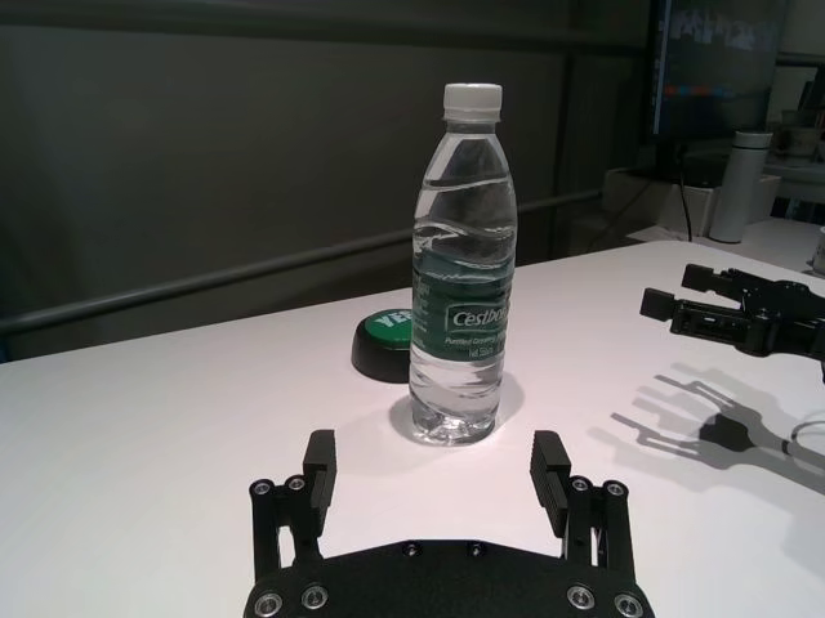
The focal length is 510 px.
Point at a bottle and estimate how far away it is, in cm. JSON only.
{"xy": [463, 271], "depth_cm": 29.7}
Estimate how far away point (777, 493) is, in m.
0.304
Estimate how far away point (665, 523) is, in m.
0.284
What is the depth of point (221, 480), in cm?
31.2
